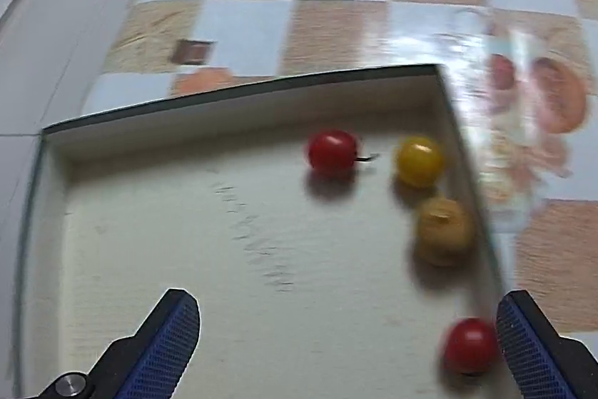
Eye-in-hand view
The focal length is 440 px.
Between the shallow cream tray at (x=114, y=145) and the tan fruit at (x=444, y=232), which is further from where the shot was taken?
=> The shallow cream tray
For a two-finger grasp, how wide is the yellow fruit at (x=419, y=158)? No need to be exact. Say it as you would aloud.
=> Two centimetres
depth of the yellow fruit at (x=419, y=158)
No need to be exact. Say it as you would aloud.
=> Nineteen centimetres
What's the camera's distance to the red tomato at (x=332, y=153)? No need to be exact. Say it as you would aloud.
=> Twenty centimetres
